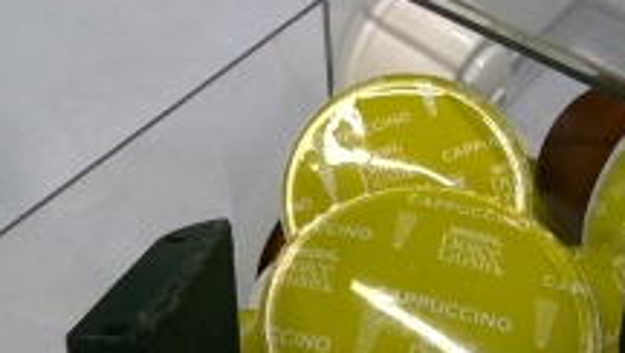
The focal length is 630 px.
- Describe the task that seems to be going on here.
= A gripper appears to be reaching in to pick up a coffee capsule from a pile.
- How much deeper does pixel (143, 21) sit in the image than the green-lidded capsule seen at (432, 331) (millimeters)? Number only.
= 227
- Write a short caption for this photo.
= Shiny yellow-green Dolce Gusto cappuccino capsules sit piled beside a dark gripper finger.
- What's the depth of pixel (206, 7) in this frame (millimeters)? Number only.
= 327
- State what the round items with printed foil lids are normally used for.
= They are put in a coffee machine to make a drink.
